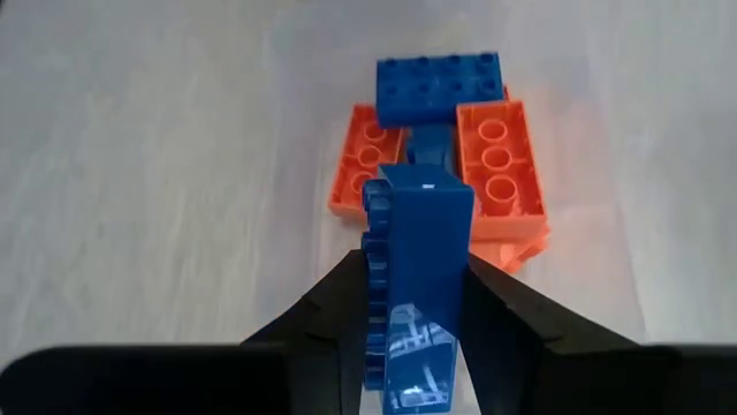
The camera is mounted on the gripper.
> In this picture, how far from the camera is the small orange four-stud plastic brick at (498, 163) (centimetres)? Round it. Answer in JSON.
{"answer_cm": 17}
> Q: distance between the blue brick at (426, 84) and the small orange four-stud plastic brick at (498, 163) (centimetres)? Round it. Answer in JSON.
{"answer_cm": 5}
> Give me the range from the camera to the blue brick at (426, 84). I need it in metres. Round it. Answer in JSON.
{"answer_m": 0.19}
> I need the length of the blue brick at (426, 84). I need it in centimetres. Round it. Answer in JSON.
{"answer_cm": 6}
